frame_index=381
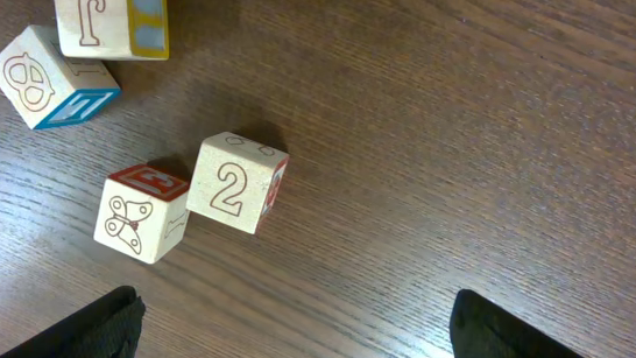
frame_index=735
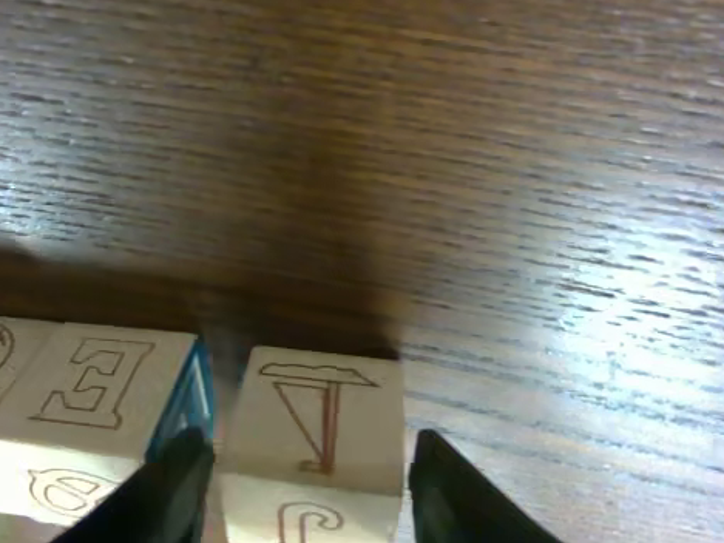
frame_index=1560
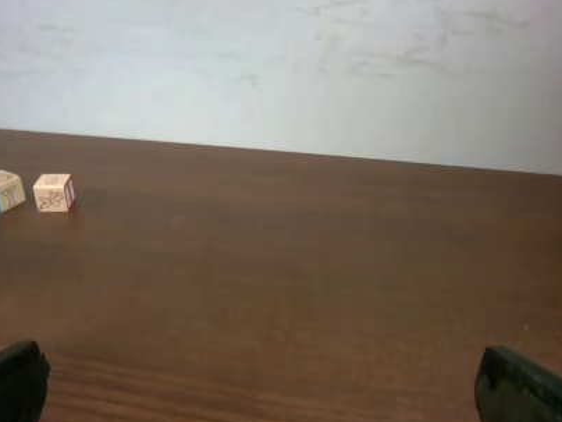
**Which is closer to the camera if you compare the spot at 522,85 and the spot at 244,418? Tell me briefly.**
The spot at 244,418 sits closer.

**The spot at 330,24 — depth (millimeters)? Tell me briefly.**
538mm or so.

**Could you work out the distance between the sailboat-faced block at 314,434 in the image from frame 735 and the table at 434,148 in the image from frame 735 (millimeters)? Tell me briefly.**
My estimate is 51mm.

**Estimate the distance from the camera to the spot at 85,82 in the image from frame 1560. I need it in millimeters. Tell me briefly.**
601mm from the camera.

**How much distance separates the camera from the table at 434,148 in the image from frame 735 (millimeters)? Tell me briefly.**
77mm from the camera.

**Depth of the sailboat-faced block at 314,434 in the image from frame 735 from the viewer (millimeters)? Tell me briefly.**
About 86mm.

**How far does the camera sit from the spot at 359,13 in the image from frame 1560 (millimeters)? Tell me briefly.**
Depth: 529mm.

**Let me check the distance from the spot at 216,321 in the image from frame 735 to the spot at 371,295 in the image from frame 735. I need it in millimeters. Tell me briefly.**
roughly 32mm

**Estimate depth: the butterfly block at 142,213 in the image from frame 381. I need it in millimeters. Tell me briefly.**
Somewhere near 152mm.

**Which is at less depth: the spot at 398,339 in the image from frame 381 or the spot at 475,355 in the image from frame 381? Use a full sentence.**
I'd say the spot at 475,355 in the image from frame 381.

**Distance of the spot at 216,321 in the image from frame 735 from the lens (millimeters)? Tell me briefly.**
It's 100mm away.

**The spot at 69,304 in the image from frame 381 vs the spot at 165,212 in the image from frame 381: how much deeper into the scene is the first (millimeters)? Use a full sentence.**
The spot at 69,304 in the image from frame 381 sits 54mm further back.

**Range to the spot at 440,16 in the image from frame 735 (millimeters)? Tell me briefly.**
It's roughly 66mm from the lens.

